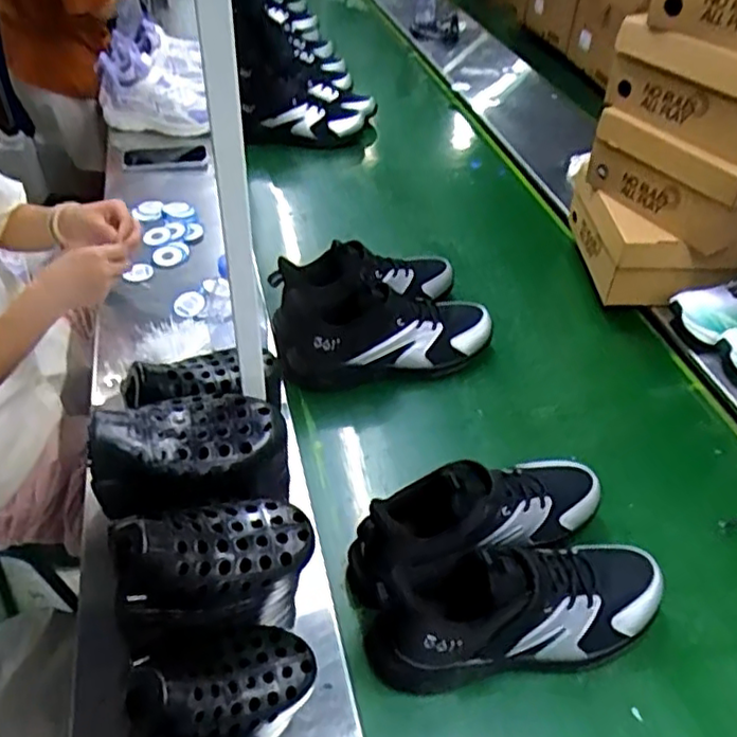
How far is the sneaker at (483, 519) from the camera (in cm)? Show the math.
Opposite edges: (346, 573), (599, 480)
True size parallel to the image plane ~ 27.9 cm
Size in pixels = sqrt((599 - 346)**2 + (573 - 480)**2) = 270 px
Focal length ~ 680 px
Distance = focal length * true size / size in pixels = 680 * 27.9 / 270 = 70.3 cm
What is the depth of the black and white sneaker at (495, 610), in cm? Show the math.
Opposite edges: (365, 638), (663, 584)
True size parallel to the image plane ~ 28.3 cm
Size in pixels = sqrt((663 - 365)**2 + (638 - 584)**2) = 303 px
Distance = focal length * true size / size in pixels = 680 * 28.3 / 303 = 63.5 cm
